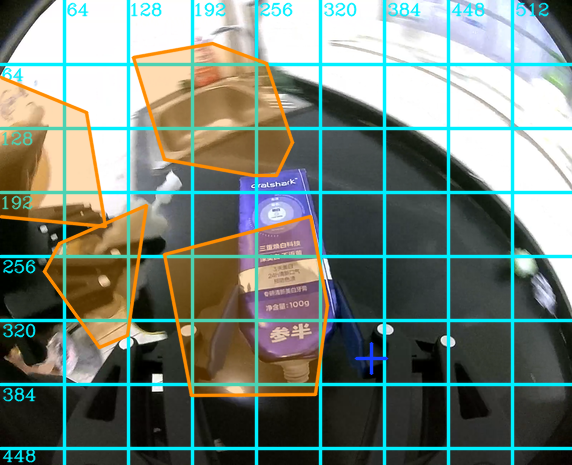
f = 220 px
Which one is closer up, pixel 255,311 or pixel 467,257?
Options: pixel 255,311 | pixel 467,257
pixel 255,311
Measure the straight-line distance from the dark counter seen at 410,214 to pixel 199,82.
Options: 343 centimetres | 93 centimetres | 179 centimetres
93 centimetres
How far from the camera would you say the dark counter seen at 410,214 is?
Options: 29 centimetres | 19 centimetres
29 centimetres
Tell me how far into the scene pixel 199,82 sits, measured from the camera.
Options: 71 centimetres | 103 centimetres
71 centimetres
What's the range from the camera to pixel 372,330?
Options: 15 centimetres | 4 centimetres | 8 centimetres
8 centimetres
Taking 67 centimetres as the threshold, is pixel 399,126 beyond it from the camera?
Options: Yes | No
No
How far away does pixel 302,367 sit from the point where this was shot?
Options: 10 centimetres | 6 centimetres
10 centimetres
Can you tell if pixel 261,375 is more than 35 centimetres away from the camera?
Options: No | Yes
No
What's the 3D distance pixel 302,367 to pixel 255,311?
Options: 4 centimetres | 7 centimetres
4 centimetres
